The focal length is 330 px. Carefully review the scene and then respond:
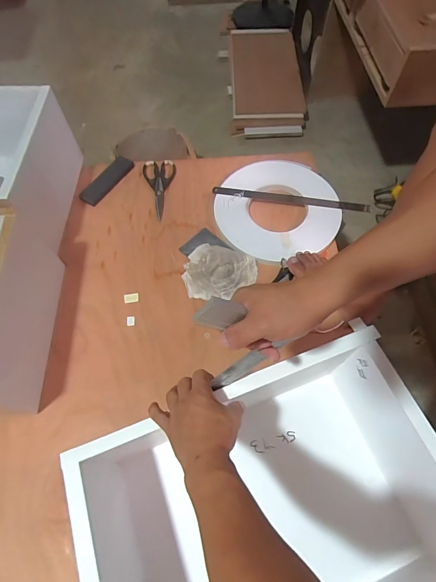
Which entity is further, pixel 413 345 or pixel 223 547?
pixel 413 345

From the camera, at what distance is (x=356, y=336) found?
52.6 centimetres

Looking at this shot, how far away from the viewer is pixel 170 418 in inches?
18.00

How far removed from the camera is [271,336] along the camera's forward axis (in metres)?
0.330

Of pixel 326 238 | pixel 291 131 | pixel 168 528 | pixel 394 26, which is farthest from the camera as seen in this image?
pixel 291 131

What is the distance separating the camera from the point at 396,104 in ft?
3.540

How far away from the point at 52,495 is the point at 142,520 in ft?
0.609

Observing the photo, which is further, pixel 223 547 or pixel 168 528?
pixel 168 528

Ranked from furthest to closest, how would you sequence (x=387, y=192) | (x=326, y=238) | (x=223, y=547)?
(x=387, y=192)
(x=326, y=238)
(x=223, y=547)

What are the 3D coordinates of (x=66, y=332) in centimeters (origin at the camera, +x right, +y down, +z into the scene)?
(-35.4, 9.7, 78.2)

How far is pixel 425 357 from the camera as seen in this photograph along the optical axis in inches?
47.49

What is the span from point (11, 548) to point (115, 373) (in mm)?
336

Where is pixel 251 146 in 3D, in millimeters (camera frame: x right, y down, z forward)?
(181, -773, 1788)

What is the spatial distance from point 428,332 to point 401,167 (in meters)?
0.815

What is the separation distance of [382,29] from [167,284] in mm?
1119

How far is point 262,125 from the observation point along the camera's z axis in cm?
176.5

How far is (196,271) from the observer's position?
82.7cm

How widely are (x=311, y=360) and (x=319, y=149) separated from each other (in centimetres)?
163.0

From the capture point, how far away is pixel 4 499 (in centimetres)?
62.2

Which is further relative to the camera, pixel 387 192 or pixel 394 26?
pixel 387 192

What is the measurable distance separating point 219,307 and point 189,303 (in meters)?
0.477

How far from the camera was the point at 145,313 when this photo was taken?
0.807 metres

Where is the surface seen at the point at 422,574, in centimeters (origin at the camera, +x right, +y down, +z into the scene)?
(32.3, 44.8, 53.1)
